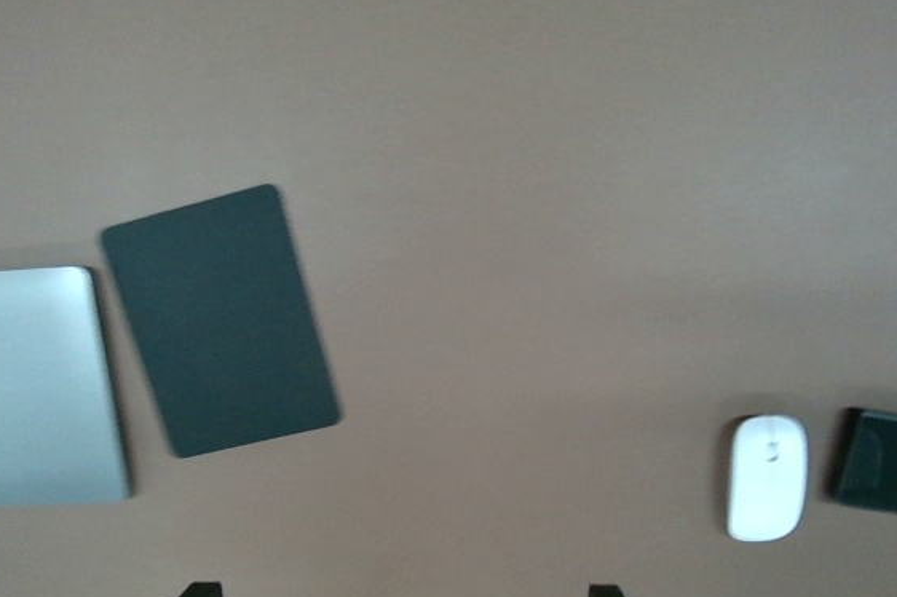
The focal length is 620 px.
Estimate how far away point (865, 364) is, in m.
0.510
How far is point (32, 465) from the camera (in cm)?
55.4
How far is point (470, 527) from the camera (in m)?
0.557
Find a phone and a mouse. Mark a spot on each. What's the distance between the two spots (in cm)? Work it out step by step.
Phone: at (885, 460), depth ≈ 51.3 cm
Mouse: at (766, 476), depth ≈ 50.9 cm
Offset across the image ≈ 10.3 cm
Depth offset = 51.3 − 50.9 = 0.4 cm
Total distance = √(offset across the image² + depth offset²) = √(10.3² + 0.4²) = 10.3 cm
